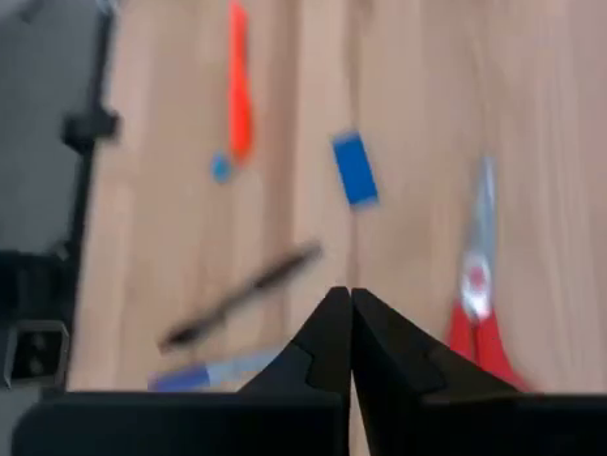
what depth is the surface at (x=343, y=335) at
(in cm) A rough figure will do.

8 centimetres.

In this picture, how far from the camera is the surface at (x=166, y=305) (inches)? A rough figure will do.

13 inches.

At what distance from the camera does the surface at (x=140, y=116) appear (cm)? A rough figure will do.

37 centimetres.

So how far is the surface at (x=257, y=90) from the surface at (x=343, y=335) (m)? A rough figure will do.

0.29 metres.

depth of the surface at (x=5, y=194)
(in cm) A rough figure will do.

145 centimetres.

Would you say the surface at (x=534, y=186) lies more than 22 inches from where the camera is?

No.

